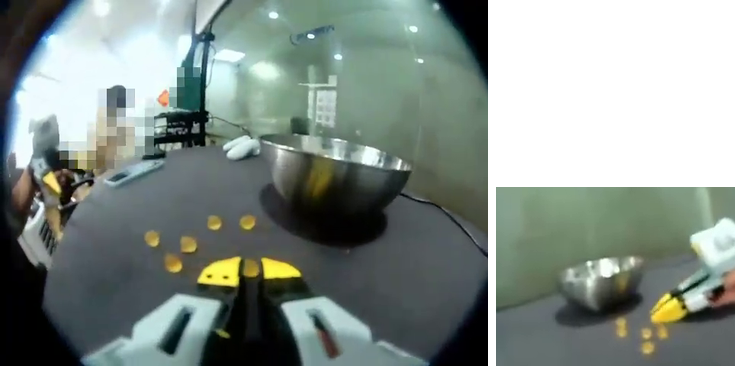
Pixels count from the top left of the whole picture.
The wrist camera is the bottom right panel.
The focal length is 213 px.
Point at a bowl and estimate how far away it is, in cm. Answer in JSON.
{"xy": [601, 280], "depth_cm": 36.3}
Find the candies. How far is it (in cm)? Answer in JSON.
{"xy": [647, 333], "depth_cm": 33.2}
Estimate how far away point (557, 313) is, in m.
0.475
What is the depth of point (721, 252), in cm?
30.6
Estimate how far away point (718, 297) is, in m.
0.328
